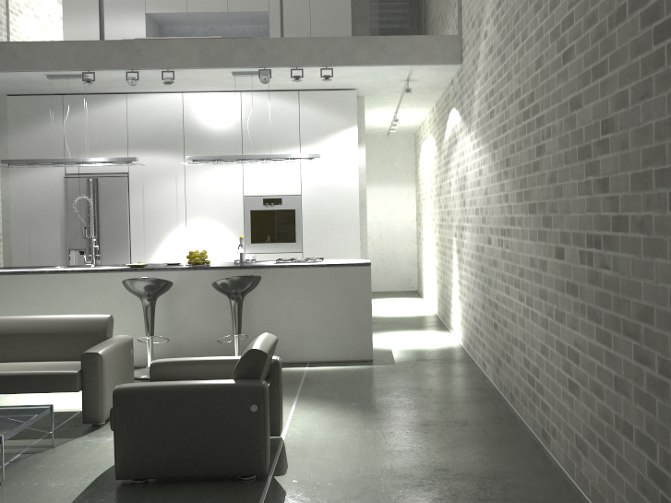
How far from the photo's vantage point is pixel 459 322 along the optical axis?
9.23 meters

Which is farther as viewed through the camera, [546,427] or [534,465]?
[546,427]

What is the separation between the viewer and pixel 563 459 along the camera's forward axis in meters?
4.54

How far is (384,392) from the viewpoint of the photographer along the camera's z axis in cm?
668

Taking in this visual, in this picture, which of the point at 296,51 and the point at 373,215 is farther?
the point at 373,215

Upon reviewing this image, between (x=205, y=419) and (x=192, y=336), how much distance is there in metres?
3.72

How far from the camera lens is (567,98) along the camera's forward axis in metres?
4.25

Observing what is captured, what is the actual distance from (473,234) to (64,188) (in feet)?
16.8

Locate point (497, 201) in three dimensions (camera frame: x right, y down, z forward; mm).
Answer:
(1296, -397, 6457)

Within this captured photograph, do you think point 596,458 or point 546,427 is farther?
point 546,427

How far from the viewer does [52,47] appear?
27.8ft

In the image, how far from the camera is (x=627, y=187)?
3326 mm

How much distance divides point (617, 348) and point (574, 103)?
4.30 feet

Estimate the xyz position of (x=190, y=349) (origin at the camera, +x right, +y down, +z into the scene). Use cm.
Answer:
(-142, 96, 817)

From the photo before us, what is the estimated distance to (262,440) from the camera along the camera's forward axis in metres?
4.52

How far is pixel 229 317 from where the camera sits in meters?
8.15

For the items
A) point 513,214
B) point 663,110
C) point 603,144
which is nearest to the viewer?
point 663,110

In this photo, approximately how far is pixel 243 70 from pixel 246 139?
1.45 meters

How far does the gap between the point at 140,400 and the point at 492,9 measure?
13.4 feet

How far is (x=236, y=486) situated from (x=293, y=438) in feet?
3.13

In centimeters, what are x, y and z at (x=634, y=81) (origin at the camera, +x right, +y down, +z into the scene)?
(120, -68, 320)

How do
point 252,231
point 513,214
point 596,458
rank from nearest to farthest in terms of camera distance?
1. point 596,458
2. point 513,214
3. point 252,231

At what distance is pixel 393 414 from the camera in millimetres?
5924
